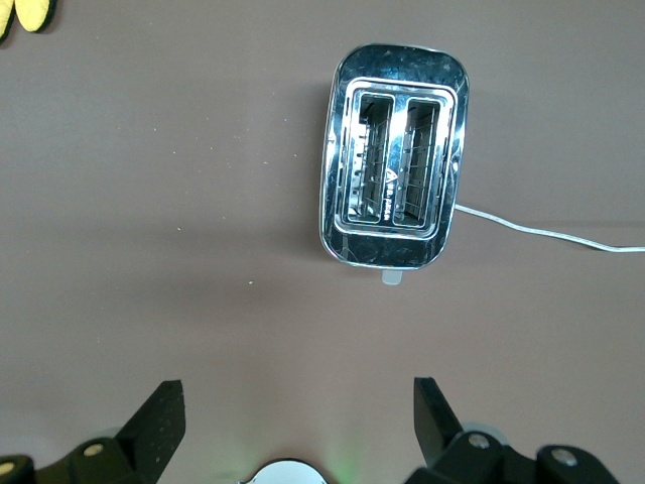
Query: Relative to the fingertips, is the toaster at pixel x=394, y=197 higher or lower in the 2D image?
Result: In the 2D image, the toaster at pixel x=394, y=197 appears higher than the fingertips.
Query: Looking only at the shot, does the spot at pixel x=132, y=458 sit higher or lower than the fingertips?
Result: In the shot, the spot at pixel x=132, y=458 appears lower than the fingertips.
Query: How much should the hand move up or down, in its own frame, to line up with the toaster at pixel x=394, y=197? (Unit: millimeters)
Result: Go 79 millimeters up.
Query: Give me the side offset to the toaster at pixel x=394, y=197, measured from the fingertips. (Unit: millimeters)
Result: 91 millimeters right or so.
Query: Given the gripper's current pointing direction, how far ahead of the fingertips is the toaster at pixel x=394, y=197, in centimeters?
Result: About 28.2 centimeters, forward only.
